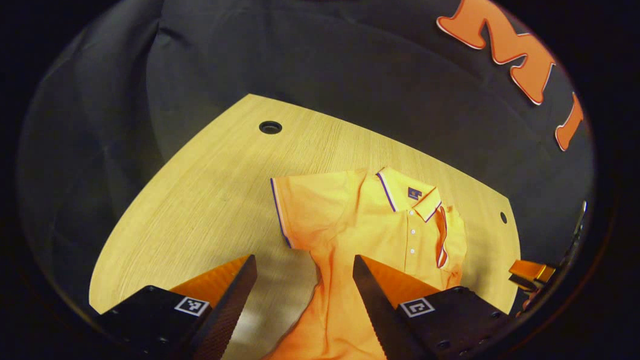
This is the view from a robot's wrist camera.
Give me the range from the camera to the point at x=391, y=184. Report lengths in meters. The depth is 0.396m.
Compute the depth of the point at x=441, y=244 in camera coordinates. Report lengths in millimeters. 317mm or so.
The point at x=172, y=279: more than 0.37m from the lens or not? no
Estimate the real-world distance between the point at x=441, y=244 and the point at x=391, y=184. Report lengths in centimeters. Approximately 18.5cm.
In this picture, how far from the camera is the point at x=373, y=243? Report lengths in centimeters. 29.8cm, roughly.
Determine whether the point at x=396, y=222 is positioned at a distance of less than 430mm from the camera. yes
